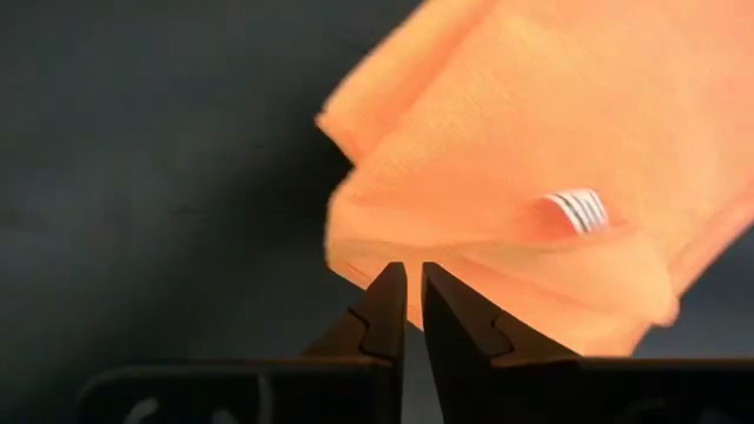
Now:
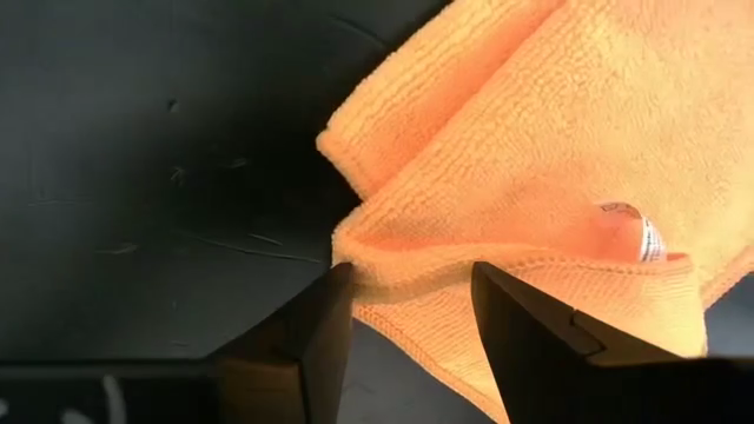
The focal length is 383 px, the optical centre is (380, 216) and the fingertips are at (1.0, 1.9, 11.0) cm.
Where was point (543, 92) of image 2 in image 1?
[486, 75]
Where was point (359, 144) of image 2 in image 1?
[350, 122]
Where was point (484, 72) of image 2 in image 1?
[439, 63]
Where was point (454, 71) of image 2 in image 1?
[415, 64]
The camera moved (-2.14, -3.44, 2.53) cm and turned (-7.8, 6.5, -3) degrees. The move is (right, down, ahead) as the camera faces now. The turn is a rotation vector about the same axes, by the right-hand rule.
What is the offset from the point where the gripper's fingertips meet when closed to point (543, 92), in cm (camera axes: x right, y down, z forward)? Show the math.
Same point in image 1: (486, 75)
Lens distortion: small
With the camera's turn undone = (486, 75) rotated by (7.8, -6.5, 3) degrees = (454, 22)
Parallax in x = 454 - 543 = -89 px
Pixels from centre = 454 - 380 = 74 px
Depth = (focal length * move right - pixels from centre * move ahead) / parallax = (383 * (-2.14) - 74 * 2.53) / (-89) = (-819.62 - 187.22) / (-89) = -1006.84 / (-89) = 11.3 cm
Right of the camera = (x - centre x) * depth / focal length = (543 - 380) * 11.3 / 383 = 4.8 cm
Down from the camera = (y - centre y) * depth / focal length = (92 - 216) * 11.3 / 383 = -3.7 cm
From the fingertips = (right, down, depth) - fingertips = (4.8, -3.7, 11.3) - (1.0, 1.9, 11.0) = (3.8, -5.6, 0.3) cm
Is that point where the fingertips would close? no
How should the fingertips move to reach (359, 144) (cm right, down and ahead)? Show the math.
Same point in image 1: (350, 122)
Lens distortion: small
With the camera's turn undone = (350, 122) rotated by (7.8, -6.5, 3) degrees = (310, 60)
Parallax in y = 60 - 144 = -84 px
Pixels from centre = 60 - 216 = -156 px
Depth = (focal length * move down - pixels from centre * move ahead) / parallax = (383 * (-3.44) - (-156) * 2.53) / (-84) = (-1317.52 - (-394.68)) / (-84) = -922.84 / (-84) = 11.0 cm
Right of the camera = (x - centre x) * depth / focal length = (359 - 380) * 11.0 / 383 = -0.6 cm
Down from the camera = (y - centre y) * depth / focal length = (144 - 216) * 11.0 / 383 = -2.1 cm
From the fingertips = (right, down, depth) - fingertips = (-0.6, -2.1, 11.0) - (1.0, 1.9, 11.0) = (-1.6, -4.0, 0.0) cm
Is that point where the fingertips would close? no
